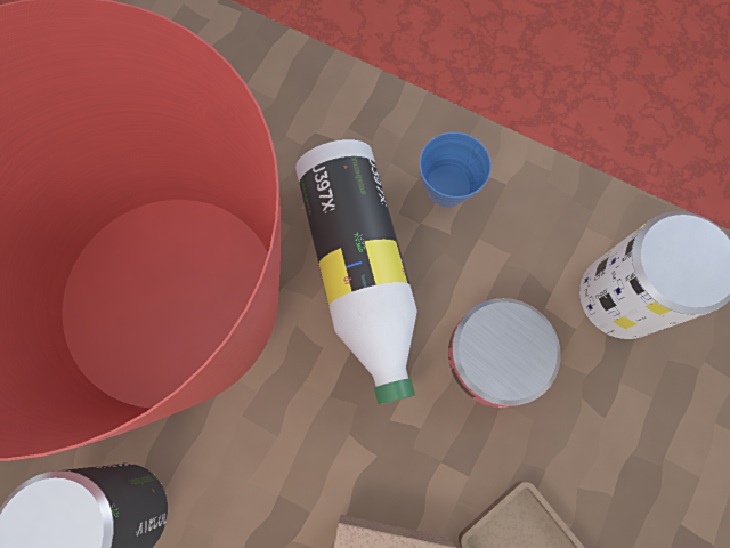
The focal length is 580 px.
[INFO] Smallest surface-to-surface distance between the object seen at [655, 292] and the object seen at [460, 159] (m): 0.111 m
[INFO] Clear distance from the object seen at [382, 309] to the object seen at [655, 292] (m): 0.143 m
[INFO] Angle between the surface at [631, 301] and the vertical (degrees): 0 degrees
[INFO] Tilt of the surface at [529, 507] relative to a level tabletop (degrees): 0 degrees
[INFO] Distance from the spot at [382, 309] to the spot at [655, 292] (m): 0.187 m
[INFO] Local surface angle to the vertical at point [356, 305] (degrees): 66 degrees
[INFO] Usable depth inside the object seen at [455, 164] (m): 0.041 m
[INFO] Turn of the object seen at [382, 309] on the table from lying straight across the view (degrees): 76 degrees
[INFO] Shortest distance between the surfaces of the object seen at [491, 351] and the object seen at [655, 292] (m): 0.041 m
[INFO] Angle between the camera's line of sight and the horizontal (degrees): 74 degrees
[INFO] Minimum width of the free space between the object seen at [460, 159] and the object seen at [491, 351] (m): 0.086 m
